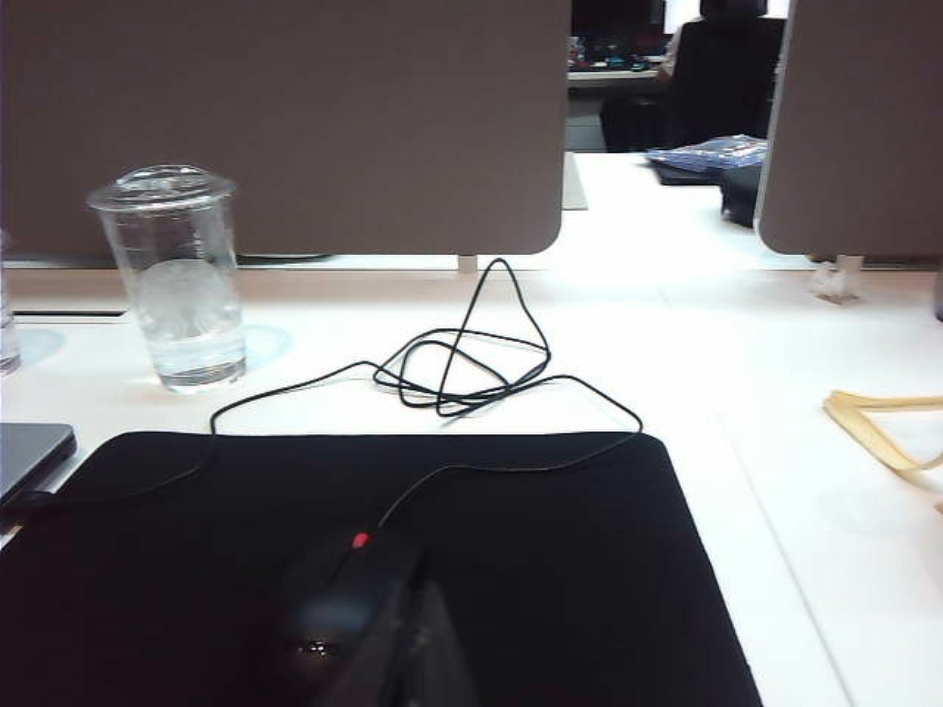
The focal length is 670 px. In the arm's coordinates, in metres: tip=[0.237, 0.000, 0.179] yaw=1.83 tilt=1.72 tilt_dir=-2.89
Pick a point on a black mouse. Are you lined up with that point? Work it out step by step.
Black mouse: pixel (326, 626)
Where the gripper would land, going straight down: below the picture
Gap right in the picture ~ -0.055 m
Gap up in the picture ~ 0.126 m
Picture right, in the arm's axes = (cos(yaw), sin(yaw)) = (cos(1.83), sin(1.83)) = (-0.256, 0.967)
Picture up, in the arm's axes = (-sin(yaw), cos(yaw)) = (-0.967, -0.256)
Move = gap right * picture right + gap up * picture up = -0.055 * (-0.256, 0.967) + 0.126 * (-0.967, -0.256) = (-0.108, -0.085) m
Target = tip + move = (0.237, 0.000) + (-0.108, -0.085) = (0.129, -0.085) m
Distance to move = sqrt((-0.108)**2 + (-0.085)**2) = 0.137 m
Lined up (within 0.02 m)? 0.137 >= 0.02, so no
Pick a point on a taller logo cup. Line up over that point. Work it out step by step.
Taller logo cup: pixel (174, 282)
Where the gripper would land, going straight down: below the picture
Gap right in the picture ~ -0.206 m
Gap up in the picture ~ 0.362 m
Picture right, in the arm's axes = (cos(yaw), sin(yaw)) = (cos(1.83), sin(1.83)) = (-0.256, 0.967)
Picture up, in the arm's axes = (-sin(yaw), cos(yaw)) = (-0.967, -0.256)
Move = gap right * picture right + gap up * picture up = -0.206 * (-0.256, 0.967) + 0.362 * (-0.967, -0.256) = (-0.297, -0.292) m
Target = tip + move = (0.237, 0.000) + (-0.297, -0.292) = (-0.060, -0.292) m
Distance to move = sqrt((-0.297)**2 + (-0.292)**2) = 0.417 m
Lined up before the move (within 0.02 m)? 0.417 >= 0.02, so no
